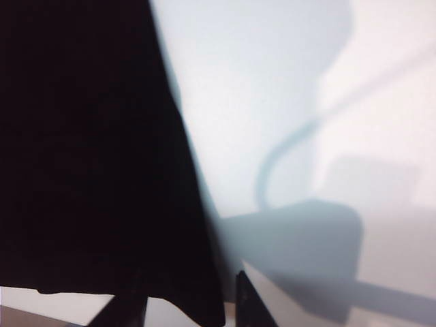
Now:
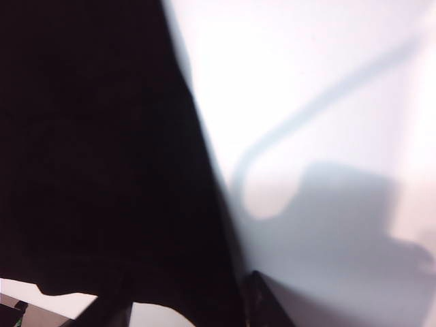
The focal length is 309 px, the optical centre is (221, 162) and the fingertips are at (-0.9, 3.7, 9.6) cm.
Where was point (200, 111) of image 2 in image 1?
[189, 131]
